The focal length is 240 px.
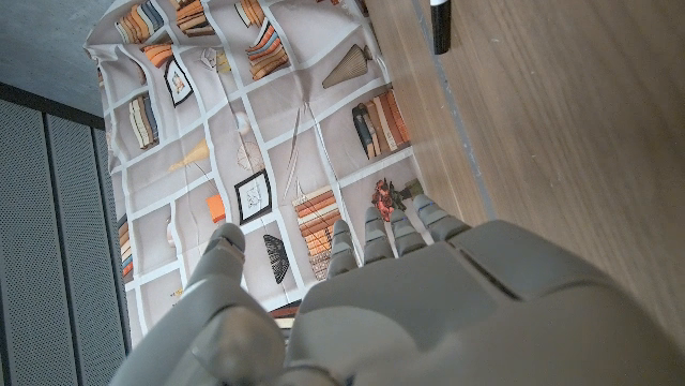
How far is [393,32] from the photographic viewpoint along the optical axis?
16.56 inches

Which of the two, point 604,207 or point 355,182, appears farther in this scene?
point 355,182

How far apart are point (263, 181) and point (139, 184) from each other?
39.9cm

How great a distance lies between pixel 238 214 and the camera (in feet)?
2.02

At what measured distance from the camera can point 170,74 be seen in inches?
27.84

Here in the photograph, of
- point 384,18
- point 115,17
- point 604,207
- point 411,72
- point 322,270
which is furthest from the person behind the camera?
point 115,17

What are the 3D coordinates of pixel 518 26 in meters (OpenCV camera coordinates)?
(0.114, -0.100, 0.150)

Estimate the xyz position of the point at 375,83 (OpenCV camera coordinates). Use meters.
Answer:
(0.090, -0.252, 0.565)

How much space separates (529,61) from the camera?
5.87 inches

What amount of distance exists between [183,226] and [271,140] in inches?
12.58

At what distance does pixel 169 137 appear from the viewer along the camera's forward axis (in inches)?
27.53

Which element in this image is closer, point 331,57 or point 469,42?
point 469,42

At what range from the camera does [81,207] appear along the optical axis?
120.7 cm

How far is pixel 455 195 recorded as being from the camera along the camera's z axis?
0.35 metres

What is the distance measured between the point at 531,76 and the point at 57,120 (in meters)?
1.91

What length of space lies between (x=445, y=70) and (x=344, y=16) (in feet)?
1.48

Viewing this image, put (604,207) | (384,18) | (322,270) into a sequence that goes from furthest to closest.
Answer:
(322,270)
(384,18)
(604,207)

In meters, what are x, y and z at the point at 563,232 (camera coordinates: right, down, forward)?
(0.155, 0.021, 0.164)

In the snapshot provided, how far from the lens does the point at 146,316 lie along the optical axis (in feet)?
2.10

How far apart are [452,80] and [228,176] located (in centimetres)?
55.9

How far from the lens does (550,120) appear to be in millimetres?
147

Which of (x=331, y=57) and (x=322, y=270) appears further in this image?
(x=331, y=57)

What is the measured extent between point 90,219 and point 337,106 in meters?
1.45
